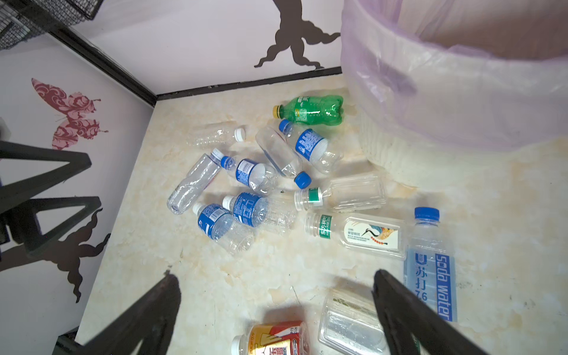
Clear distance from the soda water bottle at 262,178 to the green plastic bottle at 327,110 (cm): 10.9
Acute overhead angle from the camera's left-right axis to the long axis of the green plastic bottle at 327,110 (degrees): 9
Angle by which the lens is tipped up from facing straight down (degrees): 25
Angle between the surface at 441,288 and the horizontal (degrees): 2
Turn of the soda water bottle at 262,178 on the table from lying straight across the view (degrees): 29
